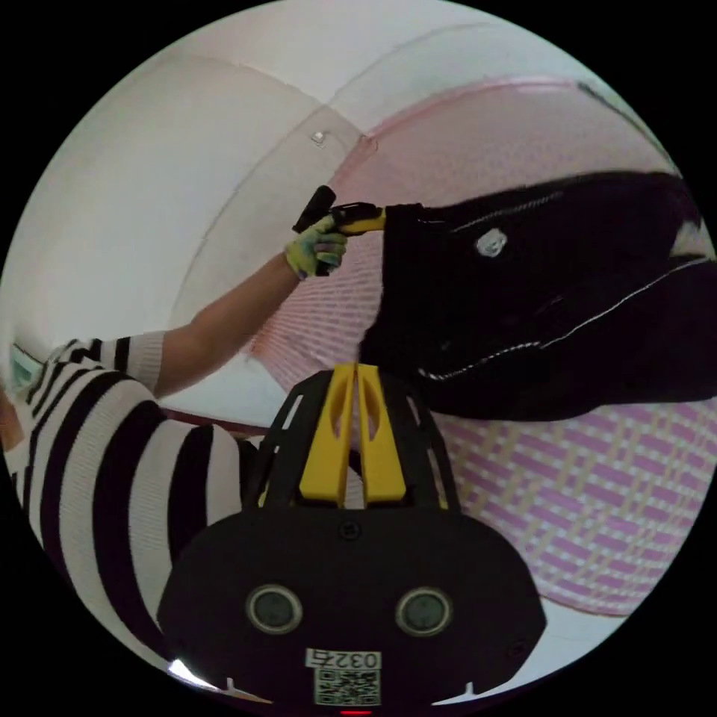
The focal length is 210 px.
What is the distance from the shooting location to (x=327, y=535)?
0.042m

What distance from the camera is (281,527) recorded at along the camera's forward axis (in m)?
0.043

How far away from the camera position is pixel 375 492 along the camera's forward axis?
59mm

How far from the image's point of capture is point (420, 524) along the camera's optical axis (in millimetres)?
44

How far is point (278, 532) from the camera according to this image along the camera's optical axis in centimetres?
4.2

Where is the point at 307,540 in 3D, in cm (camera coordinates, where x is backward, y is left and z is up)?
(-4.1, 1.3, -4.3)

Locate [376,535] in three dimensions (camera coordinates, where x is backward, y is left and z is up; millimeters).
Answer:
(-42, -4, -42)

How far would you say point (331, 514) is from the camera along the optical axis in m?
0.047

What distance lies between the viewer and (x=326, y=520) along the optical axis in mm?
45

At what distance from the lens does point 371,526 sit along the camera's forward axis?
0.045m

